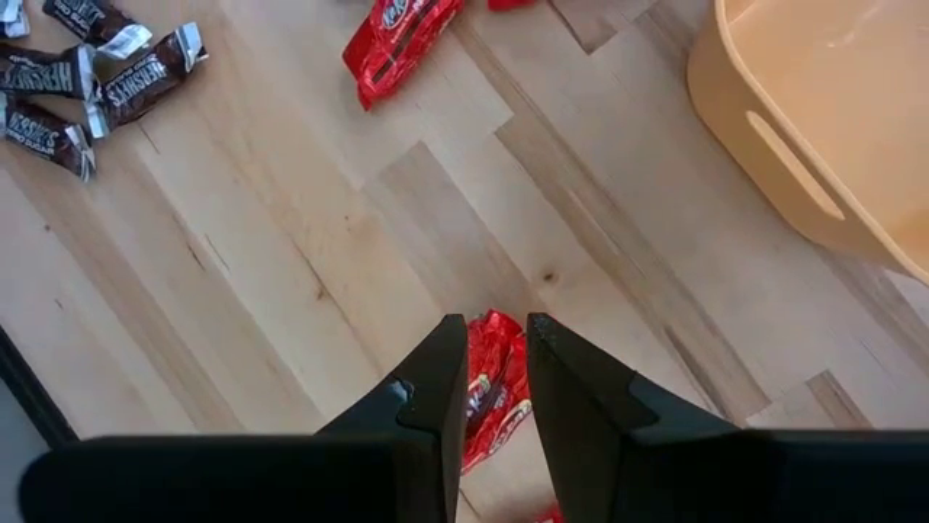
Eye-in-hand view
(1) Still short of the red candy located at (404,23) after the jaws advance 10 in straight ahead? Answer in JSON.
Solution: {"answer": false}
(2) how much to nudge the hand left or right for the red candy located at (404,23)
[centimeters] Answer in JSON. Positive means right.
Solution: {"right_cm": -3.7}
